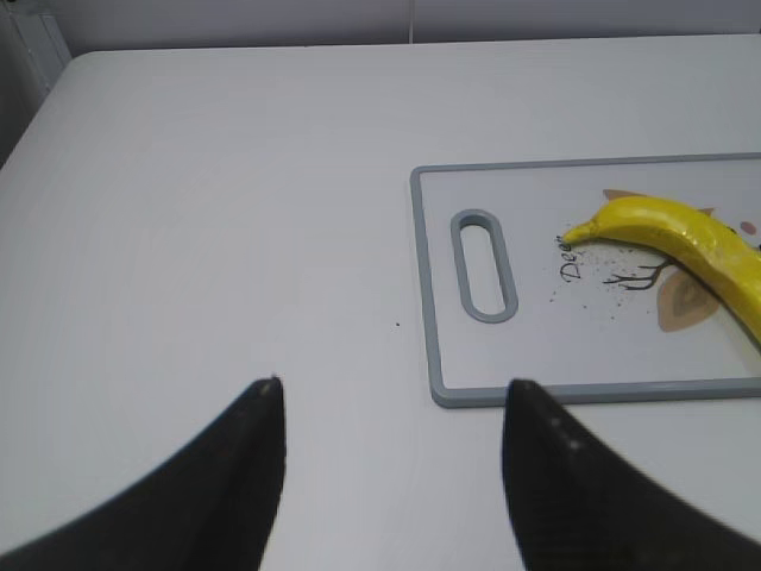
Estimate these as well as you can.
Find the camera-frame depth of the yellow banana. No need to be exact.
The photo places the yellow banana at a depth of 41 centimetres.

